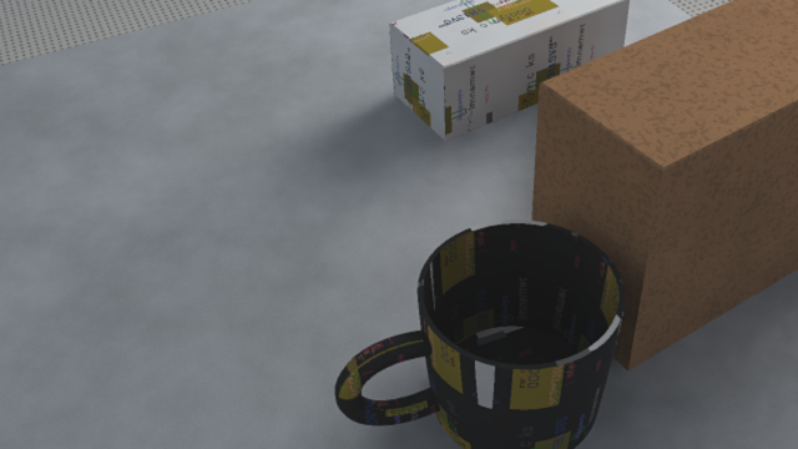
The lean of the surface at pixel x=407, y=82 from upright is 0 deg.
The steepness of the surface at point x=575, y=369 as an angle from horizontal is 88 deg.
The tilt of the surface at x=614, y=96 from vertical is 90 deg.
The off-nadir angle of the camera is 48 deg.
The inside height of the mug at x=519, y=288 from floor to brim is 6 centimetres.
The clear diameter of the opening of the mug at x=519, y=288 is 7 centimetres.
